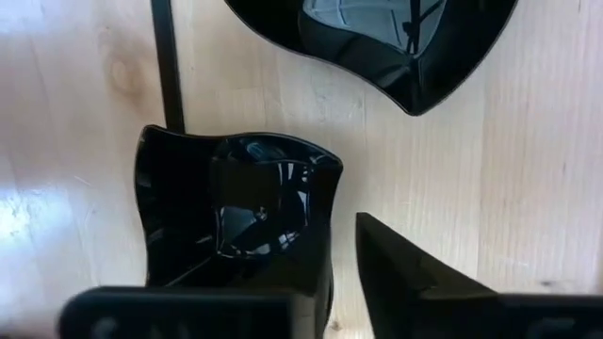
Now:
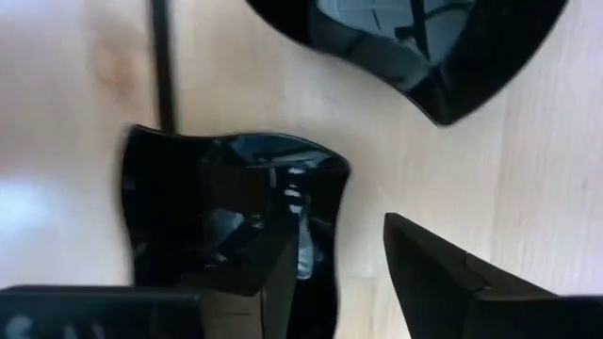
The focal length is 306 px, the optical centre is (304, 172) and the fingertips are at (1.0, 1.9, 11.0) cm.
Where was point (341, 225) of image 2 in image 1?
[336, 216]
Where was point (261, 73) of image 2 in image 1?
[258, 78]
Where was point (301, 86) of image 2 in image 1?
[294, 87]
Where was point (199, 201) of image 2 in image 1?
[210, 196]
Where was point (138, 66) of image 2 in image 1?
[147, 76]
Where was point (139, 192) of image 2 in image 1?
[155, 189]
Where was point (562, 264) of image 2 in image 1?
[546, 250]
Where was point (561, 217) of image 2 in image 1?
[543, 201]
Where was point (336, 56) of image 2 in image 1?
[325, 59]
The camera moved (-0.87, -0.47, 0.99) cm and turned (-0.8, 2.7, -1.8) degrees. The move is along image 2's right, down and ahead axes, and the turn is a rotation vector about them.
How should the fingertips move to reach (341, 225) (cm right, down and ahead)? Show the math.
Same point in image 1: (336, 216)
Lens distortion: small
Without the rotation = (336, 216) rotated by (0.8, -2.7, 1.8) degrees = (320, 212)
Shift in x = 320 - 341 = -21 px
Pixels from centre = 320 - 304 = 16 px
Depth = (focal length * move right - pixels from centre * move ahead) / shift = (306 * (-0.87) - 16 * 0.99) / (-21) = (-266.22 - 15.84) / (-21) = -282.06 / (-21) = 13.4 cm
Right of the camera = (x - centre x) * depth / focal length = (341 - 304) * 13.4 / 306 = 1.6 cm
Down from the camera = (y - centre y) * depth / focal length = (225 - 172) * 13.4 / 306 = 2.3 cm
Offset = (right, down, depth) - fingertips = (1.6, 2.3, 13.4) - (1.0, 1.9, 11.0) = (0.6, 0.4, 2.4) cm
Is that point where the fingertips would close? no
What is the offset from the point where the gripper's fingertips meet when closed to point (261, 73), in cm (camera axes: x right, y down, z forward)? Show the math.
Same point in image 1: (258, 78)
Lens distortion: small
Without the rotation = (258, 78) rotated by (0.8, -2.7, 1.8) degrees = (246, 71)
Shift in x = 246 - 261 = -15 px
Pixels from centre = 246 - 304 = -58 px
Depth = (focal length * move right - pixels from centre * move ahead) / shift = (306 * (-0.87) - (-58) * 0.99) / (-15) = (-266.22 - (-57.42)) / (-15) = -208.8 / (-15) = 13.9 cm
Right of the camera = (x - centre x) * depth / focal length = (261 - 304) * 13.9 / 306 = -2.0 cm
Down from the camera = (y - centre y) * depth / focal length = (73 - 172) * 13.9 / 306 = -4.5 cm
Offset = (right, down, depth) - fingertips = (-2.0, -4.5, 13.9) - (1.0, 1.9, 11.0) = (-3.0, -6.4, 2.9) cm
Is that point where the fingertips would close? no
